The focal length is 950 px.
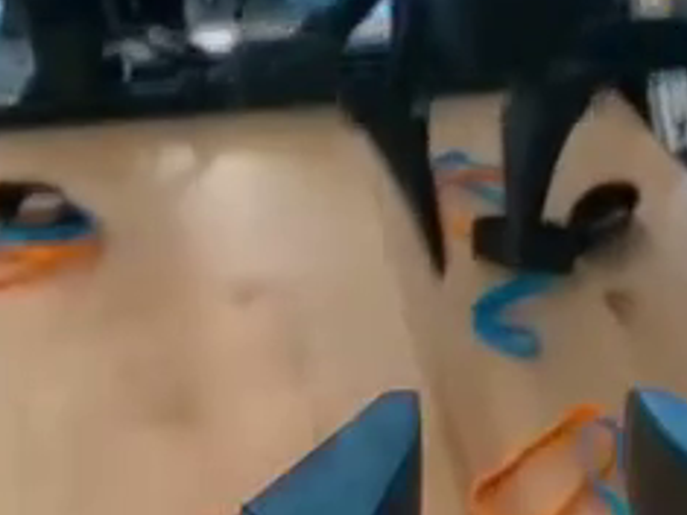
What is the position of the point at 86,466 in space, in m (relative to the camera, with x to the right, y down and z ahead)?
(-0.096, 0.079, 0.366)

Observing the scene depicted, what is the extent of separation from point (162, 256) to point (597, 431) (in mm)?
242

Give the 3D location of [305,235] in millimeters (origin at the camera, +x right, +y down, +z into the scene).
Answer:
(-18, -11, 502)

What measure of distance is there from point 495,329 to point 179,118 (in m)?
0.30

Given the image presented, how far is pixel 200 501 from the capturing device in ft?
1.13

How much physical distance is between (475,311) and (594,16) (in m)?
0.16

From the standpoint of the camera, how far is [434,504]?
13.19 inches

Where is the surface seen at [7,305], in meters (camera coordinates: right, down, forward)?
(-0.156, 0.023, 0.462)

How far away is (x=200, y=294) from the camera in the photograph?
0.46m

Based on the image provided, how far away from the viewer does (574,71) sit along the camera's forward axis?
36.0 cm

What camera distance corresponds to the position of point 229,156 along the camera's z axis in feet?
1.92

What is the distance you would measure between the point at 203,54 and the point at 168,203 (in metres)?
0.17

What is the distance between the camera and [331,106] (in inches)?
25.36

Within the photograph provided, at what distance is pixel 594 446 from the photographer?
35.3 centimetres

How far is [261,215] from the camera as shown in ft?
1.72

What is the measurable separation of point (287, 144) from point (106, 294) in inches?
6.85

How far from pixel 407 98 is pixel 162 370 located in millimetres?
157

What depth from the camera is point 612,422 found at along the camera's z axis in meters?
0.36
